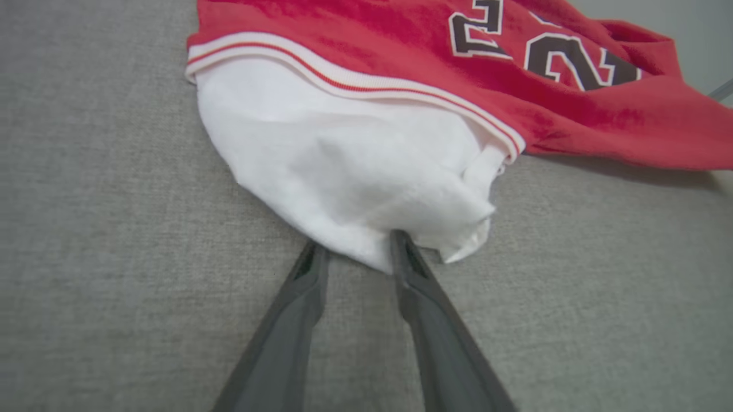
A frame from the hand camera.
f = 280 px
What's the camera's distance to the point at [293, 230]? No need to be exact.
10 cm from the camera.
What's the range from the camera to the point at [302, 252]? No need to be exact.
I'd estimate 9 cm.
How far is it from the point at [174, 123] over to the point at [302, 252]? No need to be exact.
Best guess: 7 cm.
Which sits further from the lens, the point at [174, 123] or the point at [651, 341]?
That would be the point at [651, 341].
